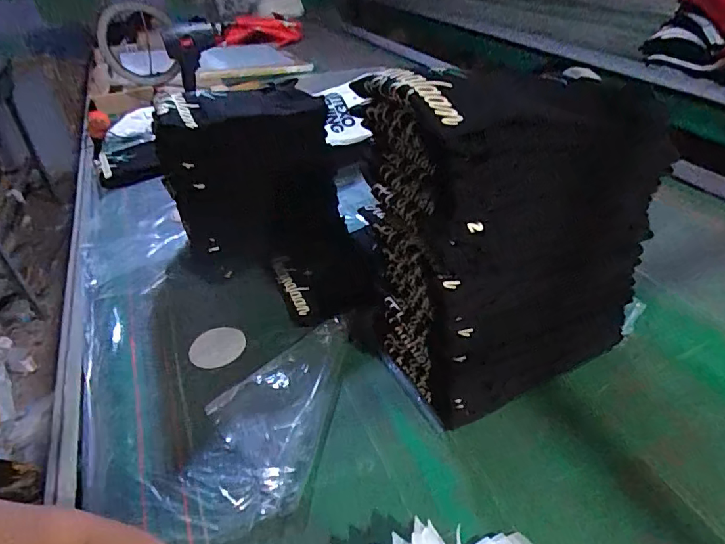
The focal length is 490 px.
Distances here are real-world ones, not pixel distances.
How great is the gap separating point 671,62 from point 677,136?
0.424 meters

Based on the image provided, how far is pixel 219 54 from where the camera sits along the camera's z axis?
2.343m

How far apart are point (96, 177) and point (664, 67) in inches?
80.96

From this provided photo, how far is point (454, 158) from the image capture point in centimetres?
43.8

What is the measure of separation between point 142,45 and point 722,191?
92.18 inches

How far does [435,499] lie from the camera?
0.559 m

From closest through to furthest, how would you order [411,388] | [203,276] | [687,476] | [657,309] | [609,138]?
[609,138] → [687,476] → [411,388] → [657,309] → [203,276]

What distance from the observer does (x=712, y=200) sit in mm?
1003

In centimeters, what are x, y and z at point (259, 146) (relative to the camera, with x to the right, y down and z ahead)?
(-17.3, -21.2, 82.9)

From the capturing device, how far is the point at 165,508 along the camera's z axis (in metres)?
0.575

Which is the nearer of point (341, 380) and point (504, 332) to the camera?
point (504, 332)

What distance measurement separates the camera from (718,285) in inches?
31.43

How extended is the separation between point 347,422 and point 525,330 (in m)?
0.259

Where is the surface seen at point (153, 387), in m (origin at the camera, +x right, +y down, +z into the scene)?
(-0.315, 0.175, 0.744)

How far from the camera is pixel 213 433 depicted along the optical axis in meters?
0.655

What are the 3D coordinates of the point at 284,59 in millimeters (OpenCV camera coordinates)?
(-381, -1040, 2411)

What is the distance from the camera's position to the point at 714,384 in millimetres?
651

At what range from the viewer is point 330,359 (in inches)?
29.26

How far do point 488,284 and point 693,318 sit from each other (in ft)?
1.391

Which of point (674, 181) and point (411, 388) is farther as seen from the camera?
point (674, 181)

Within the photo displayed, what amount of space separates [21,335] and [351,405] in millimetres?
2385

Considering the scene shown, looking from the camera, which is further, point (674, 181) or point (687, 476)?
point (674, 181)

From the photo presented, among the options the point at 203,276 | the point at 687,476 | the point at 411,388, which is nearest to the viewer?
the point at 687,476
